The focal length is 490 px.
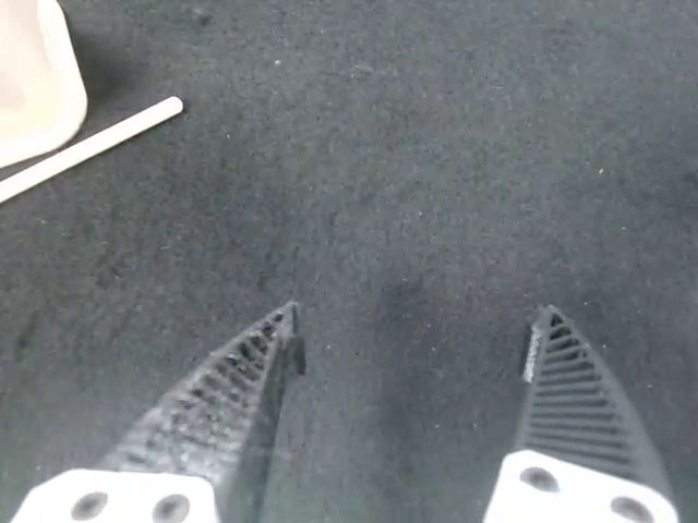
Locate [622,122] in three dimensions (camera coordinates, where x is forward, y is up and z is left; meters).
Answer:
(0.177, 0.047, -0.099)

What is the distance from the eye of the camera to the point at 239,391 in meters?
0.10

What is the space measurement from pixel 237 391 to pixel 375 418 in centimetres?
7.6

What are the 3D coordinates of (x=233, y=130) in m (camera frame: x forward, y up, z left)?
(0.186, 0.047, 0.041)

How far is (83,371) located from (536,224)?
0.16 meters

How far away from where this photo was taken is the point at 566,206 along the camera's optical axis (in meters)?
0.17

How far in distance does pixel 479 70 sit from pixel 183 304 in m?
0.14

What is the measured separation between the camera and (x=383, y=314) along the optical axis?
0.17 m

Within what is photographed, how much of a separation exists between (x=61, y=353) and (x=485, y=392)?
0.14 meters

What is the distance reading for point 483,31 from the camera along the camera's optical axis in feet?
0.61

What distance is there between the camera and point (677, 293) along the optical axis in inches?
6.42

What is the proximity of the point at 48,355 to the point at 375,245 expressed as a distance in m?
0.12

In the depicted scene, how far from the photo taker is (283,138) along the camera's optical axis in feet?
0.60

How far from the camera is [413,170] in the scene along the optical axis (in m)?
0.18

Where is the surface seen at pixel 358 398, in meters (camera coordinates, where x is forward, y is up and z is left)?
(0.163, -0.047, -0.005)

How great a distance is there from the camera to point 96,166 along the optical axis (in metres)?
0.18

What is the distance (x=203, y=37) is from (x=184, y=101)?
0.03 meters

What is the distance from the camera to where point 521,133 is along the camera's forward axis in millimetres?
178
